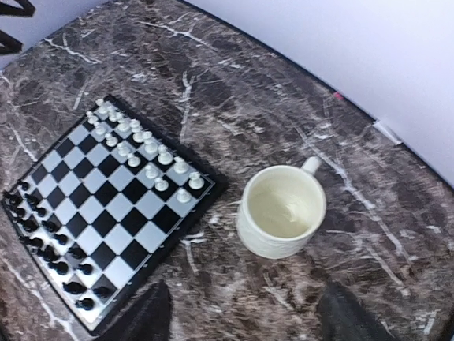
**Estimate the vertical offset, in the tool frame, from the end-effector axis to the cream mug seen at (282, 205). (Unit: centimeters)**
down by 12.4 cm

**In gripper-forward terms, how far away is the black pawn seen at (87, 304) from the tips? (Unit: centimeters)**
10.0 cm

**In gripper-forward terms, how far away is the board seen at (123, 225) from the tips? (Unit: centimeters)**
19.9 cm

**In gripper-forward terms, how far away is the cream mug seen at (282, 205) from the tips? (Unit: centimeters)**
24.0 cm

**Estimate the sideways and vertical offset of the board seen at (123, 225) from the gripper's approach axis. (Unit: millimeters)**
left by 165 mm, down by 134 mm

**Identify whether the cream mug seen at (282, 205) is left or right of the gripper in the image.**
right

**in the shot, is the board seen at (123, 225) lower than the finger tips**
no

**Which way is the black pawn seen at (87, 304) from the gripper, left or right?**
left

